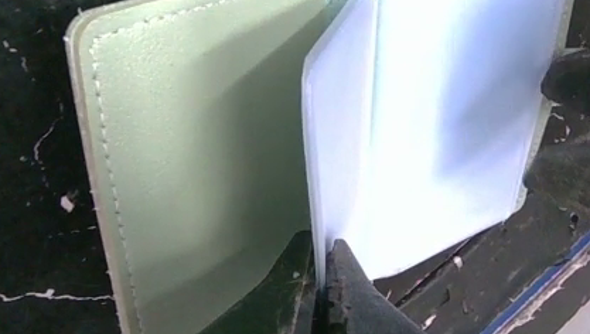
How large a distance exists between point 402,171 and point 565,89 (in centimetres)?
5.8

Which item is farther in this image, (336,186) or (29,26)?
(336,186)

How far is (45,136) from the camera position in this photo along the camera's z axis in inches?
4.81

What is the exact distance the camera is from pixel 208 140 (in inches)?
5.28

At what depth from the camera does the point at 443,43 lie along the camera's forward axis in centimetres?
15.9

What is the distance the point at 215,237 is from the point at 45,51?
57 millimetres

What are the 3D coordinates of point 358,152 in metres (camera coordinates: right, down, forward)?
(0.016, -0.004, 0.155)

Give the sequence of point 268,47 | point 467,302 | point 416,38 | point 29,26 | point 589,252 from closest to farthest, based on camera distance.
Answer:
point 29,26, point 268,47, point 416,38, point 467,302, point 589,252

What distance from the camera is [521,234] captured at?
0.835 ft

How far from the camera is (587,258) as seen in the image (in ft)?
0.971

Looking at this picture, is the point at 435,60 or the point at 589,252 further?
the point at 589,252

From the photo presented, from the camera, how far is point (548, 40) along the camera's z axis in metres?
0.184

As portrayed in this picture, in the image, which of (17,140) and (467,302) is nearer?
(17,140)

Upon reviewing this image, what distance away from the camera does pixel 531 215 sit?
0.253m

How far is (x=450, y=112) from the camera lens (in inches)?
6.83

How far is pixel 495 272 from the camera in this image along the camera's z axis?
25.8cm

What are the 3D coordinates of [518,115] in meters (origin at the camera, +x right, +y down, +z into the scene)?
(0.072, -0.017, 0.192)

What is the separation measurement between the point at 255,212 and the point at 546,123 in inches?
4.99

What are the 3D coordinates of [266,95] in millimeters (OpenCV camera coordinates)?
(-6, -16, 138)

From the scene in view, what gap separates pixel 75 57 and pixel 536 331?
0.888 ft

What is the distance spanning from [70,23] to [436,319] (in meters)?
0.189

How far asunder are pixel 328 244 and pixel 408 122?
0.048m

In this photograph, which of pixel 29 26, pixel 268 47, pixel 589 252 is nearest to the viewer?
pixel 29 26
